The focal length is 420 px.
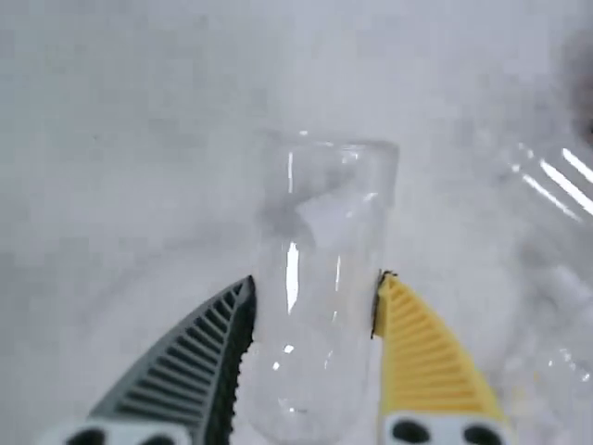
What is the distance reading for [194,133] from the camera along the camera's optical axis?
0.602 feet

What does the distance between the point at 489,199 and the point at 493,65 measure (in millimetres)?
62

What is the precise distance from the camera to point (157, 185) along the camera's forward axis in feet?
0.603

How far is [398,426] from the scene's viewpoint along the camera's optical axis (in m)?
0.079

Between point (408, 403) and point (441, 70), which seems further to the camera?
point (441, 70)

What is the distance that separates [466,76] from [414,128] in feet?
0.110

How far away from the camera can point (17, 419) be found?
0.608ft

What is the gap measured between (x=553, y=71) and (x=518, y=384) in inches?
5.88

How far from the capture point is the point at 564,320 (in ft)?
0.674

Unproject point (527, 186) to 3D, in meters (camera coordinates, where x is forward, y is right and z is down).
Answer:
(0.199, 0.109, -0.017)

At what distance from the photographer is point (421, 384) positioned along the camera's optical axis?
91mm

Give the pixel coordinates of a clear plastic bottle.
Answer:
[320, 233]

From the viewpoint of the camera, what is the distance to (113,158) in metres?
0.182

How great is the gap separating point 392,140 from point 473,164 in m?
0.041

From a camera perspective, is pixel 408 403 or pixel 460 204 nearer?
pixel 408 403

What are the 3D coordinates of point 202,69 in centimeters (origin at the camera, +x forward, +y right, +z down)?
(18.2, -4.1, -6.7)

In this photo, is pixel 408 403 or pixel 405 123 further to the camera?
pixel 405 123

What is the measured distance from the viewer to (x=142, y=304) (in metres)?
0.187
